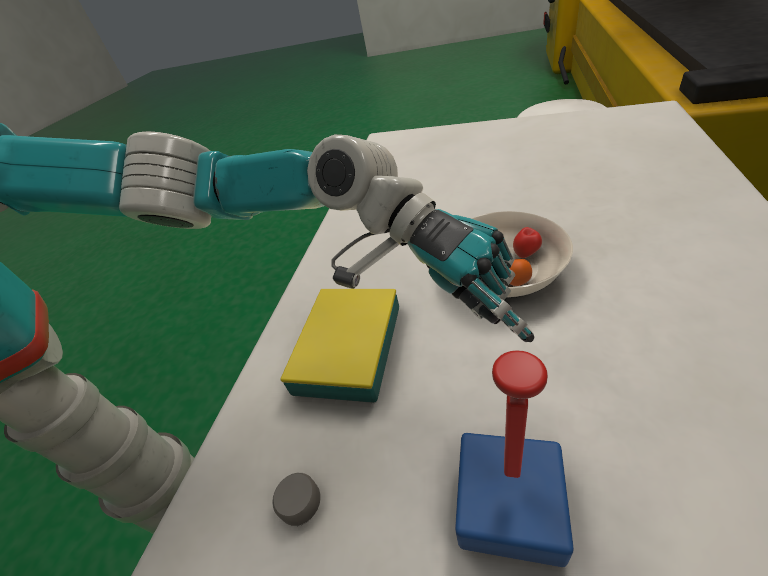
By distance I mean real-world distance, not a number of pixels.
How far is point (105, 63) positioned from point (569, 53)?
7488mm

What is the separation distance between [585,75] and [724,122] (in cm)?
169.4

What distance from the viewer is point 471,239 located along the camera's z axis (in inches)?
11.05

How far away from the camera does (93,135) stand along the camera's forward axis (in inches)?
195.94

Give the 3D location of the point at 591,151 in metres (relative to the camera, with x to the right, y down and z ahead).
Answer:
(0.476, -0.313, 0.902)

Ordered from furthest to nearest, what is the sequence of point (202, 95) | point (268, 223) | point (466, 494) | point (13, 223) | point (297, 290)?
1. point (202, 95)
2. point (13, 223)
3. point (268, 223)
4. point (297, 290)
5. point (466, 494)

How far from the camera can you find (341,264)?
2.508ft

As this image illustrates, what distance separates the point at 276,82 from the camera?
523.9 cm

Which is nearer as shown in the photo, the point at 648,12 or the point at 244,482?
the point at 244,482

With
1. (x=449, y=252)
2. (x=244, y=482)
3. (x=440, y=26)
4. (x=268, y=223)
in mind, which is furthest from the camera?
(x=440, y=26)

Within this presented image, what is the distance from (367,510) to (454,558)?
0.100 m

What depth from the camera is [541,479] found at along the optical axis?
37.4cm

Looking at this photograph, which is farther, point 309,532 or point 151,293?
point 151,293

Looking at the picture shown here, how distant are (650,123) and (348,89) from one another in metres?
4.000

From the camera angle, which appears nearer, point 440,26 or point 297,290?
point 297,290

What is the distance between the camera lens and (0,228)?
3266 millimetres

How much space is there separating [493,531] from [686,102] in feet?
5.724

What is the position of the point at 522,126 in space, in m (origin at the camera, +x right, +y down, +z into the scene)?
(0.376, -0.438, 1.068)

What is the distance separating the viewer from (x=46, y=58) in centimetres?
589.1

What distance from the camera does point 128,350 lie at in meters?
1.851

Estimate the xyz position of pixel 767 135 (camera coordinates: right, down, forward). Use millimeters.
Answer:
(1344, -535, 1380)

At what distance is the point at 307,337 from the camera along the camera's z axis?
578mm

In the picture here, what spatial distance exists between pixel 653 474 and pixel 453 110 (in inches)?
133.16
